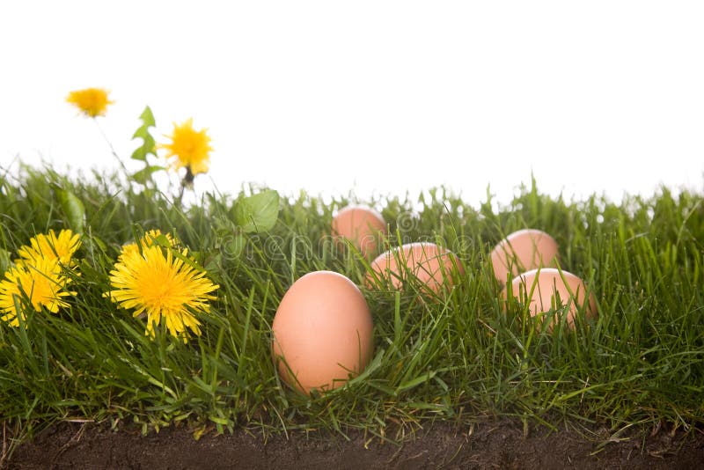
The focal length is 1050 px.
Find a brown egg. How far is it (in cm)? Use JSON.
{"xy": [321, 332], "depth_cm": 45.3}
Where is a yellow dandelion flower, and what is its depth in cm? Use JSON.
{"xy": [161, 289], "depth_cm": 46.9}
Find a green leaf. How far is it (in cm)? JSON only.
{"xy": [145, 136], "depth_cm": 61.3}
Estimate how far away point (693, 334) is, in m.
0.503
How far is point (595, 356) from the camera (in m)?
0.483
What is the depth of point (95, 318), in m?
0.500
